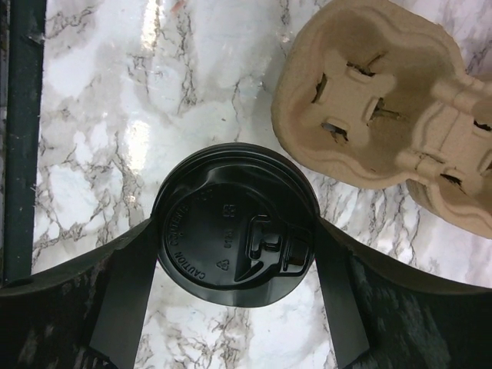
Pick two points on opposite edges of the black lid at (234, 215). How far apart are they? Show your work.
Physical span ≈ 8.3 cm
Opposite edges: (223, 303), (244, 143)
Span in pixels = √((244 - 223)² + (303 - 143)²) = 161 px
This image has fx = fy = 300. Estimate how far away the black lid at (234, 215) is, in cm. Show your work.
Depth = focal length × physical span / span in pixels = 300 × 8.3 / 161 = 15.5 cm
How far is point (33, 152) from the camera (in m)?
0.250
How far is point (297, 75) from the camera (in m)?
0.178
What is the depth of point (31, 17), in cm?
22.1
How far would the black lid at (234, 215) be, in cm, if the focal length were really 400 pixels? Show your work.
Depth = focal length × physical span / span in pixels = 400 × 8.3 / 161 = 20.6 cm
